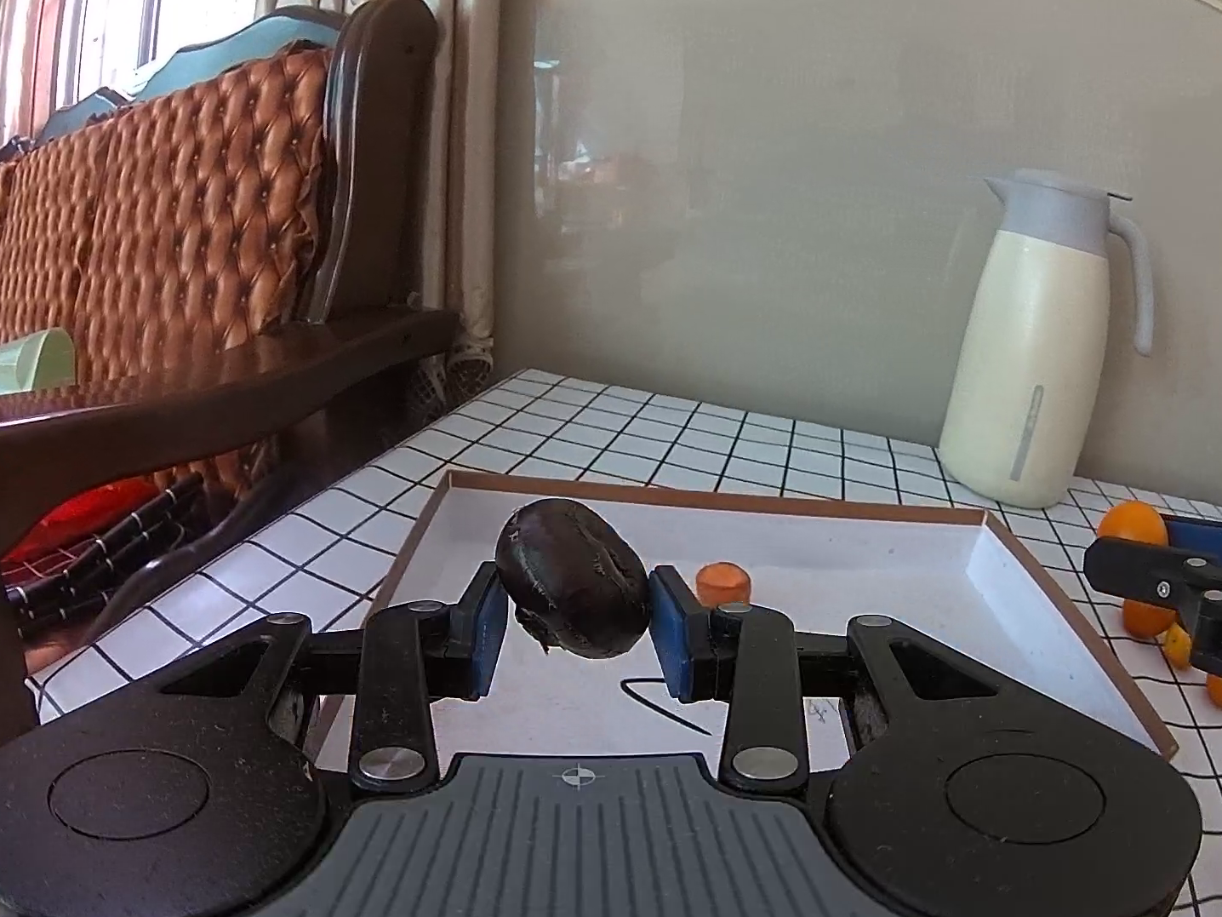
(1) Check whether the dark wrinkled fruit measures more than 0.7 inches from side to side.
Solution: Yes.
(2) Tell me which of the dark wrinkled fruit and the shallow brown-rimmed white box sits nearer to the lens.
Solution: I'd say the dark wrinkled fruit.
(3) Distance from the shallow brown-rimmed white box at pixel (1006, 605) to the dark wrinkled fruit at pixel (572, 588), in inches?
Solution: It's about 12.1 inches.
